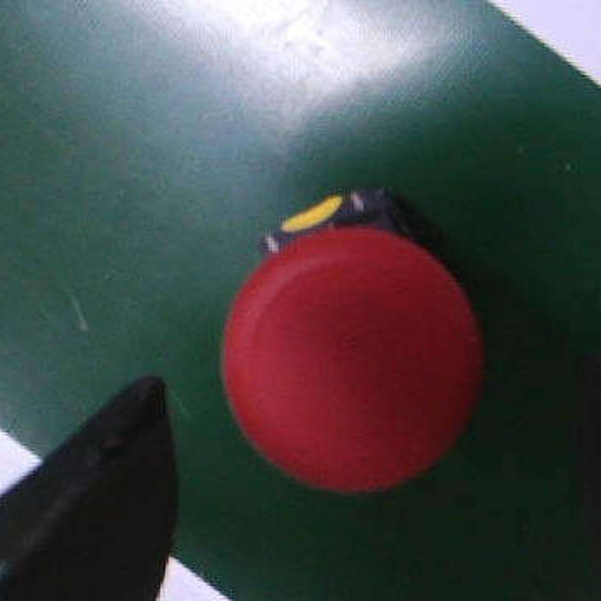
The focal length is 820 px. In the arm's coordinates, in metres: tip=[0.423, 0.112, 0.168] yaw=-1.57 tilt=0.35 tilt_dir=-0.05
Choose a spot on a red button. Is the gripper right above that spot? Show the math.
Red button: pixel (353, 336)
Going straight down, the gripper lands at: (381, 401)
Gap right in the image: about -0.004 m
Gap up in the image: about 0.010 m
Image right, in the arm's axes = (cos(yaw), sin(yaw)) = (cos(-1.57), sin(-1.57)) = (0.001, -1.000)
Image up, in the arm's axes = (-sin(yaw), cos(yaw)) = (1.000, 0.001)
Move = gap right * image right + gap up * image up = -0.004 * (0.001, -1.000) + 0.010 * (1.000, 0.001) = (0.010, 0.004) m
New position = tip + move = (0.423, 0.112) + (0.010, 0.004) = (0.433, 0.116) m
Distance to move = sqrt(0.010^2 + 0.004^2) = 0.011 m
Lined up (within 0.02 m)? 0.011 < 0.02, so yes
